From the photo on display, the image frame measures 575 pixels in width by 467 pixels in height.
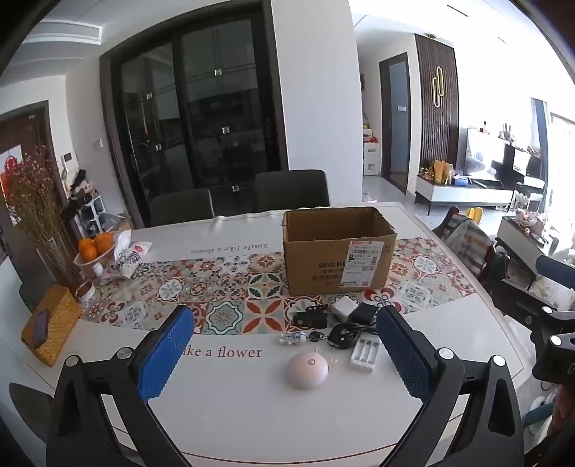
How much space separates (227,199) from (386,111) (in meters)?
3.10

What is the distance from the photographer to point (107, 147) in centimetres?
139.5

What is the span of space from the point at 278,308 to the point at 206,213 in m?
0.66

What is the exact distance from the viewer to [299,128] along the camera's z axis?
1.48m

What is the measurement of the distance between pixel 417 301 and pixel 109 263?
95.4cm

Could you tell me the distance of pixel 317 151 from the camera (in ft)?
5.17

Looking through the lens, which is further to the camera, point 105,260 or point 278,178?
point 278,178

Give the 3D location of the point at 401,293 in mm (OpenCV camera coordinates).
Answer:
(285, 120, 477)

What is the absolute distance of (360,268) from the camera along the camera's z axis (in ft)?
1.50

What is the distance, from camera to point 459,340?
32.9 cm

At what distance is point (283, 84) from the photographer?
1.28 metres

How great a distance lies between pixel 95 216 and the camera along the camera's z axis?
1557 mm

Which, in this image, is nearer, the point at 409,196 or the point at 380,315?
the point at 380,315

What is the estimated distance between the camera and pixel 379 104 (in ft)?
9.92

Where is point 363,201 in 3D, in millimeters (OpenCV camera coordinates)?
(785, -432, 2100)

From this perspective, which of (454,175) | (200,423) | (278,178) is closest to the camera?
(200,423)

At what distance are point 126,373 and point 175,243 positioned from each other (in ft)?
2.69

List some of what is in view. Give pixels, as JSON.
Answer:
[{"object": "woven tissue box", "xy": [50, 331]}]
